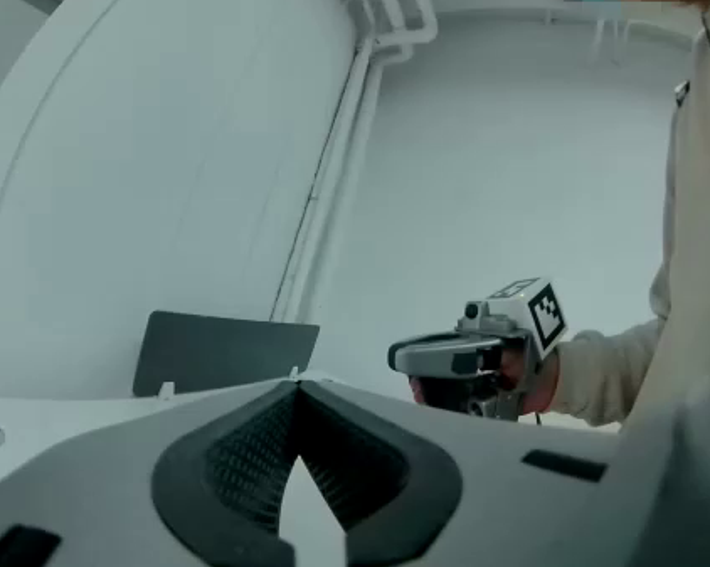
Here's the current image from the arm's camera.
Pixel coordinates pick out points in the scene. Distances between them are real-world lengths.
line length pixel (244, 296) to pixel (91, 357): 55 centimetres
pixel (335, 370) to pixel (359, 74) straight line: 163 centimetres
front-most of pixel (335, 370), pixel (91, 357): pixel (91, 357)
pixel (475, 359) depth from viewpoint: 25 centimetres
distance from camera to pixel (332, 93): 111 centimetres
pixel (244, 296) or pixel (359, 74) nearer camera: pixel (244, 296)
